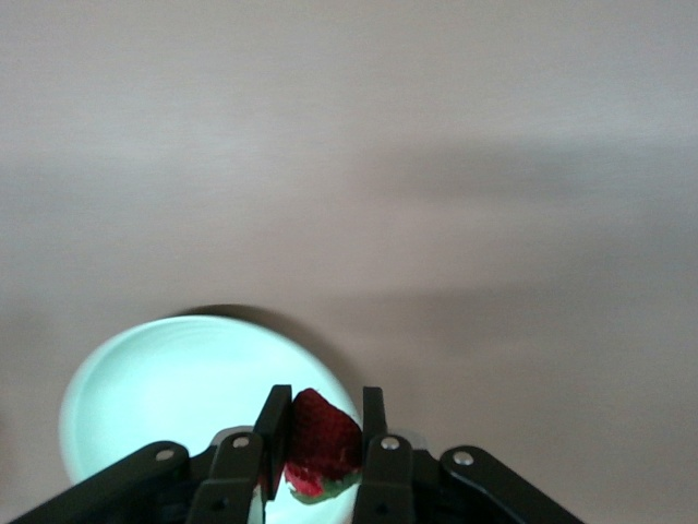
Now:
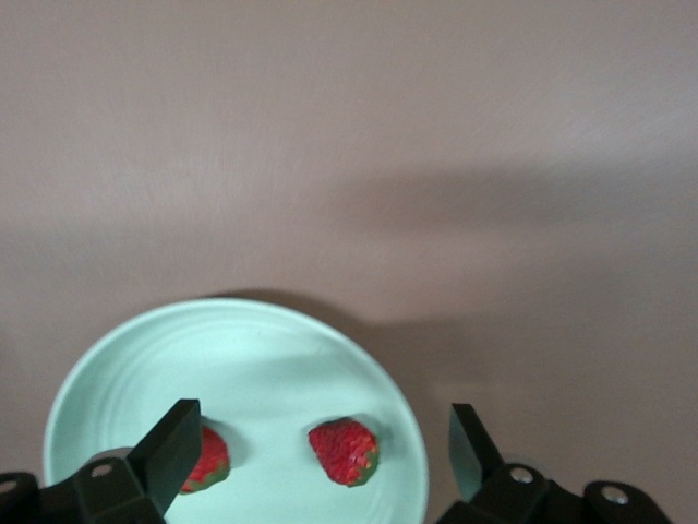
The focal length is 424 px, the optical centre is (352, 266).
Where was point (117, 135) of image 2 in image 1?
[151, 173]
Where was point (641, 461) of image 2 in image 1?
[547, 457]
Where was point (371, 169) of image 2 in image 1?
[353, 218]
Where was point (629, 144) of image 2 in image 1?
[559, 216]
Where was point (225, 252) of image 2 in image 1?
[232, 272]
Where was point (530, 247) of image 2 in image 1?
[474, 288]
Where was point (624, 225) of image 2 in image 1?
[549, 278]
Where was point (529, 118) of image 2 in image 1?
[482, 189]
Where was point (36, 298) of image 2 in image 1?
[78, 294]
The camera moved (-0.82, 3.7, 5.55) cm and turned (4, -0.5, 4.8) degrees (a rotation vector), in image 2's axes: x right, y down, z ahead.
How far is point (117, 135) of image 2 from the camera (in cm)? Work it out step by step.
In image 1: (151, 173)
Lens distortion: small
Without the rotation = (151, 173) rotated by (-4, 0.5, -4.8) degrees = (152, 221)
Shift in y = 221 − 135 = 86 px
Pixels from centre = 221 − 266 = -45 px
Depth = (focal length × move down − pixels from centre × move ahead) / shift = (424 × 3.7 − (-45) × 5.55) / 86 = (1568.8 − (-249.75)) / 86 = 1818.55 / 86 = 21.1 cm
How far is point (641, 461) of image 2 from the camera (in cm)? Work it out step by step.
In image 1: (547, 457)
Lens distortion: small
Without the rotation = (547, 457) rotated by (-4, 0.5, -4.8) degrees = (575, 477)
Shift in x = 575 − 641 = -66 px
Pixels from centre = 575 − 352 = 223 px
Depth = (focal length × move right − pixels from centre × move ahead) / shift = (424 × (-0.82) − 223 × 5.55) / (-66) = (-347.68 − 1237.65) / (-66) = -1585.33 / (-66) = 24.0 cm
